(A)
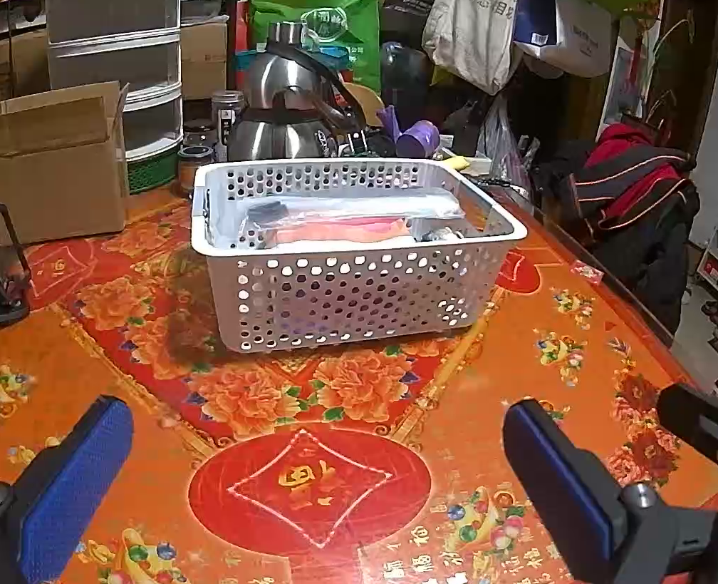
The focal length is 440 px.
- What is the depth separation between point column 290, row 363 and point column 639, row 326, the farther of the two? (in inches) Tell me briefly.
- 4.2 inches.
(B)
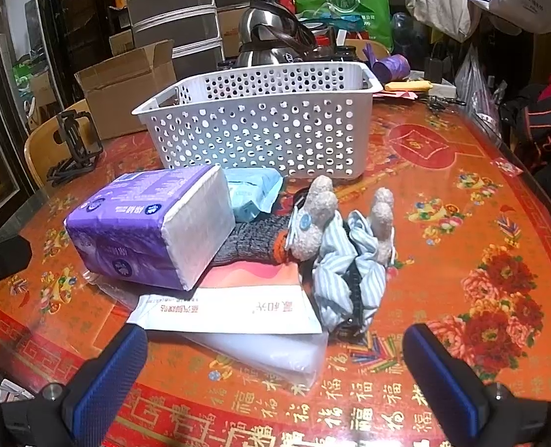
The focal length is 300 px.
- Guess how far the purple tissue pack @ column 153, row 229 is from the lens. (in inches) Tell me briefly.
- 7.4 inches or so.
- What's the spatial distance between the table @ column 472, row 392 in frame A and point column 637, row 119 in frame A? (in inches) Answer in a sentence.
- It comes to 88.2 inches.
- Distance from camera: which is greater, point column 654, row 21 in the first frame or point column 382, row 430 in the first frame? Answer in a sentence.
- My answer is point column 654, row 21 in the first frame.
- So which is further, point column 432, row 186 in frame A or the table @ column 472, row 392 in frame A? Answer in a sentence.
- It's point column 432, row 186 in frame A.
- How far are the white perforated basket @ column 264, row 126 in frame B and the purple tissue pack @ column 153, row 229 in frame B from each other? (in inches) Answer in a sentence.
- The distance is about 7.3 inches.
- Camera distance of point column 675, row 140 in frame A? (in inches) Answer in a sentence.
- The depth is 89.8 inches.
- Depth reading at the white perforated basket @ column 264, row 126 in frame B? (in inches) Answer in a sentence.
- It's roughly 12.6 inches from the lens.
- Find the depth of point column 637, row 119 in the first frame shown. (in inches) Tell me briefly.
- 72.8 inches from the camera.
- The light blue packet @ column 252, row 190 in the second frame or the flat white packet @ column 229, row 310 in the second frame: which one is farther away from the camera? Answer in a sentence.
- The light blue packet is farther.
